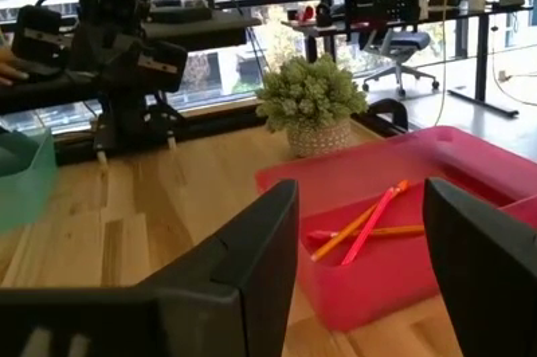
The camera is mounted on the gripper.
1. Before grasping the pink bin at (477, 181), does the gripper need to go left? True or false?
False.
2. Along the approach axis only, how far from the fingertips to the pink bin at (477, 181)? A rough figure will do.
35 centimeters.
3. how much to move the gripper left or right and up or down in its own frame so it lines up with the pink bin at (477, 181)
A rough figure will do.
17 centimeters to the right, 19 centimeters down.
